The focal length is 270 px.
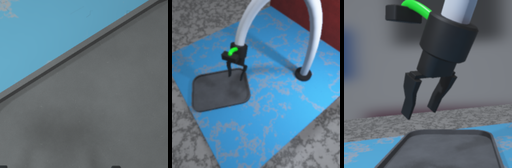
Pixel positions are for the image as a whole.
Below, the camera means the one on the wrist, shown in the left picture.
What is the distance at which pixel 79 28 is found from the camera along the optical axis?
0.287 meters

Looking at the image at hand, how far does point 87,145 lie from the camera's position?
0.828ft

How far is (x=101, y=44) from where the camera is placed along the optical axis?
28.3 centimetres

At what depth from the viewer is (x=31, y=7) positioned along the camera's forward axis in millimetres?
284

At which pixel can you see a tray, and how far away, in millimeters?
(135, 118), 268 millimeters

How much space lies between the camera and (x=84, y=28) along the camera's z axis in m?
0.288

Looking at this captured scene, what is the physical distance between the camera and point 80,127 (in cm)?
25.6

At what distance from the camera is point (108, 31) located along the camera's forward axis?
0.273m

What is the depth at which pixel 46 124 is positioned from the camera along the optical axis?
0.251m
